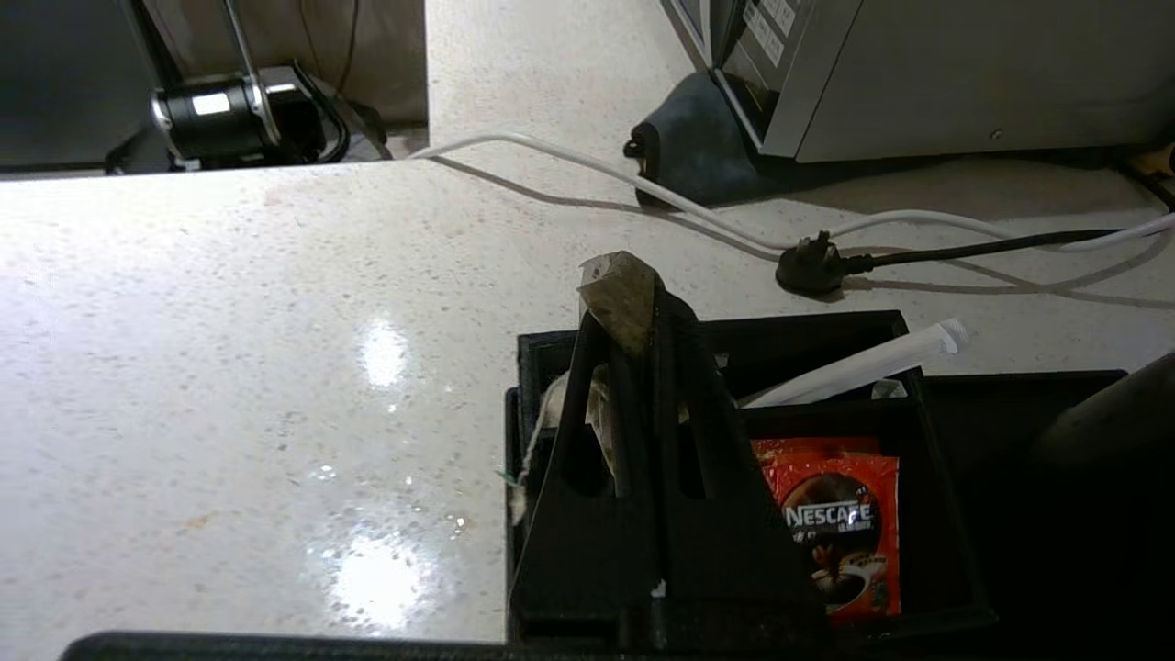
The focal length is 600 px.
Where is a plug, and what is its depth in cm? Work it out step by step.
Pixel: (813, 269)
Opposite edges: (806, 238), (835, 289)
Apparent size = sqrt((835 - 806)**2 + (289 - 238)**2) = 59 px
True size ~ 3.8 cm
Distance from the camera = focal length * true size / apparent size = 600 * 3.8 / 59 = 38.6 cm
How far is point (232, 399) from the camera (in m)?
0.29
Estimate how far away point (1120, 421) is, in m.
0.22
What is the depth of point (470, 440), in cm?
29.5
